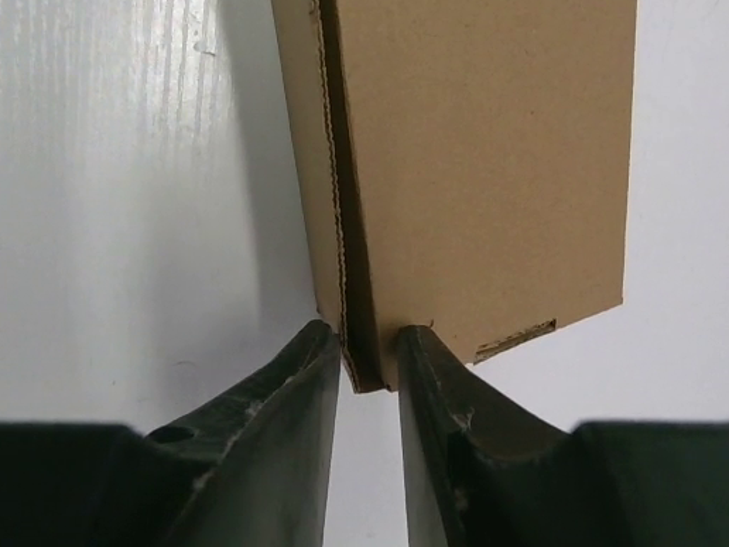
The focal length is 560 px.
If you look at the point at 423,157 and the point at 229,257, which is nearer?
the point at 423,157

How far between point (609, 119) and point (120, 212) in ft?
0.471

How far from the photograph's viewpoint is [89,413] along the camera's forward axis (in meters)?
0.171

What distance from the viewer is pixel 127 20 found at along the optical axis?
0.477 feet

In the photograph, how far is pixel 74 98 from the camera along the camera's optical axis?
0.145 metres

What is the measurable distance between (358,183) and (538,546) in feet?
0.330

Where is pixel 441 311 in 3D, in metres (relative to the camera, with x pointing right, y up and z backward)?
(0.021, -0.010, -0.150)

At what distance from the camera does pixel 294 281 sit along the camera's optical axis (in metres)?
0.188

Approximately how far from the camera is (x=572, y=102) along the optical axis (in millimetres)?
151

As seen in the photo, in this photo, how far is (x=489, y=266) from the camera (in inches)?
6.02

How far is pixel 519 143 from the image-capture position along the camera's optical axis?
0.146 m

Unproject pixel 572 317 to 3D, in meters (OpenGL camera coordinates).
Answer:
(0.066, -0.014, -0.175)

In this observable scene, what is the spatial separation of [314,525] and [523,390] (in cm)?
17.5

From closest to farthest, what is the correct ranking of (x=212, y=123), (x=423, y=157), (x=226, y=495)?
1. (x=226, y=495)
2. (x=423, y=157)
3. (x=212, y=123)

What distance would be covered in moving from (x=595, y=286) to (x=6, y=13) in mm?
179

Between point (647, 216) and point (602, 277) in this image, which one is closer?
point (602, 277)

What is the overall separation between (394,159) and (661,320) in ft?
0.732

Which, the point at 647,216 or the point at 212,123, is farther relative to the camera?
the point at 647,216

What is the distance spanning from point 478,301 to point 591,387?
15.6cm

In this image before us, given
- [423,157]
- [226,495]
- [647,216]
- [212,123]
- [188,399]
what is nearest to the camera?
[226,495]

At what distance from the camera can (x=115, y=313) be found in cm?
16.6

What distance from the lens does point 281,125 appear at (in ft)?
0.562

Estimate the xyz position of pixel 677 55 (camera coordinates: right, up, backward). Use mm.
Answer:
(139, 97, -239)
